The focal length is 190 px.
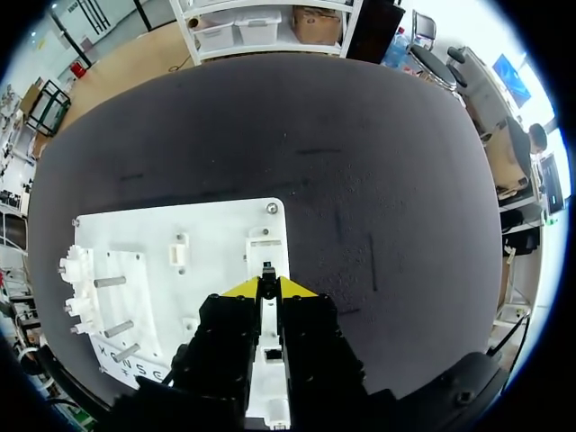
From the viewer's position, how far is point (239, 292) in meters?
0.085

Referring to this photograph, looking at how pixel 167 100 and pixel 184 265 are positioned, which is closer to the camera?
pixel 184 265

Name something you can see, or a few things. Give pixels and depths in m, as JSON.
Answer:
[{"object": "small black USB connector", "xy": [267, 274], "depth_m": 0.110}, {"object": "white socket block", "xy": [267, 244], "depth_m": 0.137}]

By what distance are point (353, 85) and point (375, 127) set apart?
0.235ft

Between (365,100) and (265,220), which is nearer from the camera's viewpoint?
(265,220)

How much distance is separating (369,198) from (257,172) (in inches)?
4.41

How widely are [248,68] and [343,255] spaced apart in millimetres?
257

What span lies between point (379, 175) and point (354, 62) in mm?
200

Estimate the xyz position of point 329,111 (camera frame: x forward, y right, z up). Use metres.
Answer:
(0.192, 0.060, 0.114)

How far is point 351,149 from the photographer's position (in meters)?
0.183

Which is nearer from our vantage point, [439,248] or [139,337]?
[139,337]

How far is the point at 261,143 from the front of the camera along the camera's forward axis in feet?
0.597

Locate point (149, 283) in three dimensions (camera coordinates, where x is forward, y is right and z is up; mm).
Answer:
(146, -125, -73)

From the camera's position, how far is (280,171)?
0.177 metres

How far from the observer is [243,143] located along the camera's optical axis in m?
0.182

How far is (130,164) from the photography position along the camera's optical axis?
17.7cm

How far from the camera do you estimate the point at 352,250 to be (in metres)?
0.164

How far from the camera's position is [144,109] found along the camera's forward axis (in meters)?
0.193
